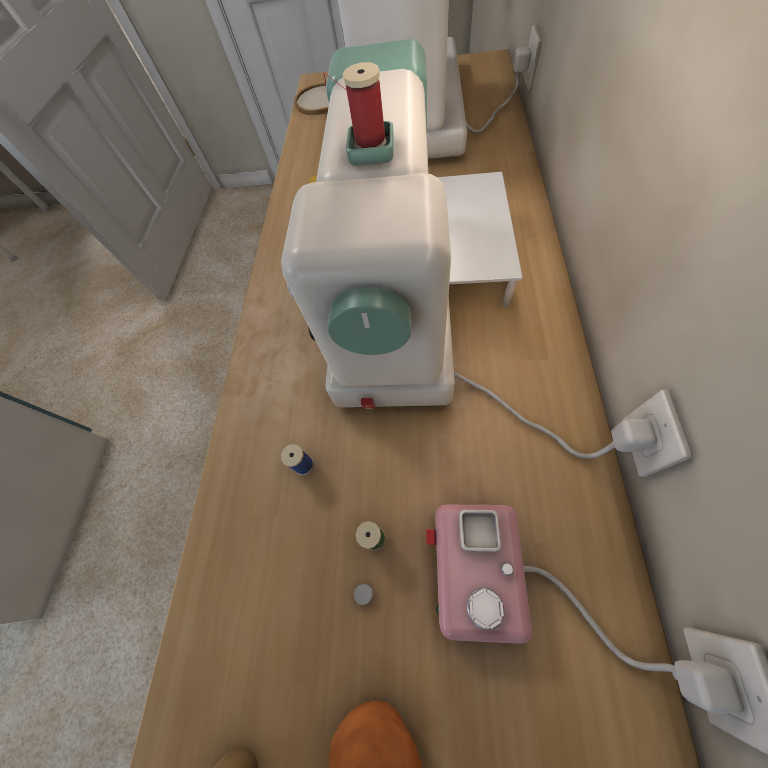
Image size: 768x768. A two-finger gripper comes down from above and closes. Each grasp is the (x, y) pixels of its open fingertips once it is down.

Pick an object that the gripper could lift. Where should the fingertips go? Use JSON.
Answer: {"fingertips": [[358, 575], [369, 613]]}

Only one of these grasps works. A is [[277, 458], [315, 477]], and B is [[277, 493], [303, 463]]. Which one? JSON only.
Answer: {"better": "A", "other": "finger_hits_object"}

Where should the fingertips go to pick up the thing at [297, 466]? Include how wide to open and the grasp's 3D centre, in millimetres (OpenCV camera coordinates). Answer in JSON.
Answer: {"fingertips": [[286, 476], [311, 447]], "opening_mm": 48, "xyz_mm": [-111, 102, 476]}

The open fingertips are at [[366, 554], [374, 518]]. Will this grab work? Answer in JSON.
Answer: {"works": true}

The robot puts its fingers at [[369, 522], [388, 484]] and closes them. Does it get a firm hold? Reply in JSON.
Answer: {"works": false, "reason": "finger_hits_object"}

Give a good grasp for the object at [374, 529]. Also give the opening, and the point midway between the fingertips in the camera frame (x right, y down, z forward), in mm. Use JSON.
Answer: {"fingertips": [[362, 557], [380, 516]], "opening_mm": 49, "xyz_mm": [-14, 179, 425]}

